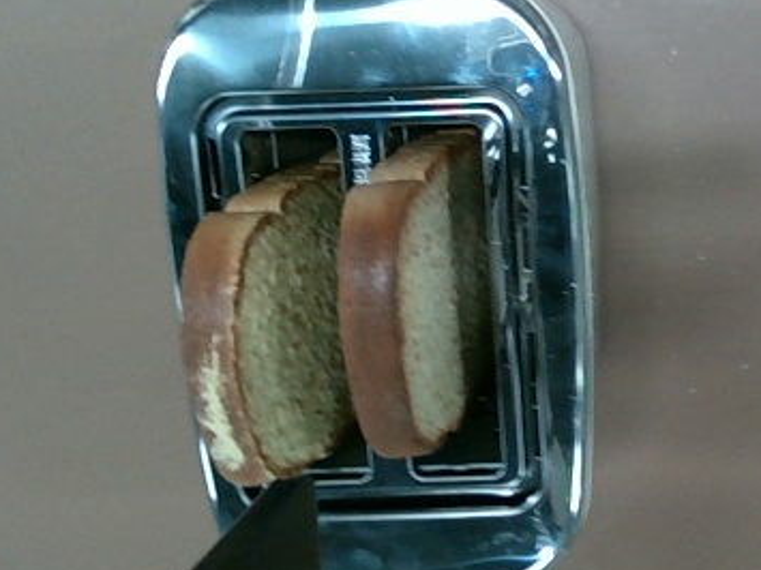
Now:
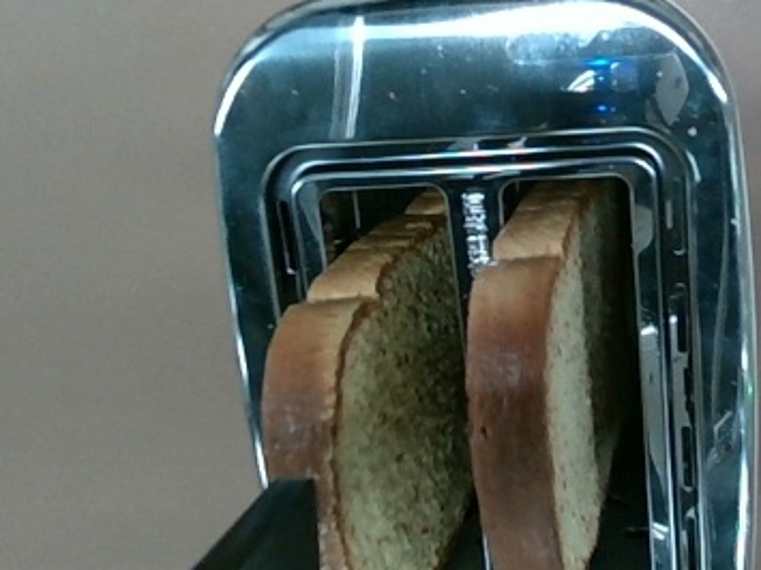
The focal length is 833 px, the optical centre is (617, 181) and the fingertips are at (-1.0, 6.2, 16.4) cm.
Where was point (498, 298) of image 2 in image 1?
[365, 205]
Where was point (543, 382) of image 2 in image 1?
[397, 270]
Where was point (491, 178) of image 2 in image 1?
[374, 123]
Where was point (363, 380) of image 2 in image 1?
[264, 273]
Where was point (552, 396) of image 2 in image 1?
[406, 283]
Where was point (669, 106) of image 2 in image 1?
[512, 70]
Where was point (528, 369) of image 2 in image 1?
[387, 261]
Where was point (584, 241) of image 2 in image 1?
[454, 180]
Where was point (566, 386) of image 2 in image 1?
[424, 283]
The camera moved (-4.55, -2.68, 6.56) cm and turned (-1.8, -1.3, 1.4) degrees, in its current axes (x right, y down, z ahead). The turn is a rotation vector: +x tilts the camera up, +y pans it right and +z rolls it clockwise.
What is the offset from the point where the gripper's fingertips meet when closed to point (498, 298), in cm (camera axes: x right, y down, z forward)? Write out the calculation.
Match in image 1: (365, 205)
Lens distortion: small
With the camera's turn undone = (365, 205) rotated by (1.8, 1.3, -1.4) degrees = (386, 185)
Shift in y = 185 - 298 = -113 px
Pixels from centre = 185 - 181 = 4 px
Depth = (focal length · move down - pixels from centre · move ahead) / shift = (833 · (-2.68) - 4 · 6.56) / (-113) = (-2232.44 - 26.24) / (-113) = -2258.68 / (-113) = 20.0 cm
Right of the camera = (x - centre x) · depth / focal length = (498 - 617) · 20.0 / 833 = -2.9 cm
Down from the camera = (y - centre y) · depth / focal length = (298 - 181) · 20.0 / 833 = 2.8 cm
From the fingertips = (right, down, depth) - fingertips = (-2.9, 2.8, 20.0) - (-1.0, 6.2, 16.4) = (-1.9, -3.4, 3.6) cm
Is that point where the fingertips would close? no
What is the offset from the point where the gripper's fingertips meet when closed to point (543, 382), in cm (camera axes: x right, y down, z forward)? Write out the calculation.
Match in image 1: (397, 270)
Lens distortion: small
With the camera's turn undone = (397, 270) rotated by (1.8, 1.3, -1.4) degrees = (420, 248)
Shift in y = 248 - 382 = -134 px
Pixels from centre = 248 - 181 = 67 px
Depth = (focal length · move down - pixels from centre · move ahead) / shift = (833 · (-2.68) - 67 · 6.56) / (-134) = (-2232.44 - 439.52) / (-134) = -2671.96 / (-134) = 19.9 cm
Right of the camera = (x - centre x) · depth / focal length = (543 - 617) · 19.9 / 833 = -1.8 cm
Down from the camera = (y - centre y) · depth / focal length = (382 - 181) · 19.9 / 833 = 4.8 cm
From the fingertips = (right, down, depth) - fingertips = (-1.8, 4.8, 19.9) - (-1.0, 6.2, 16.4) = (-0.8, -1.4, 3.5) cm
Is that point where the fingertips would close? no
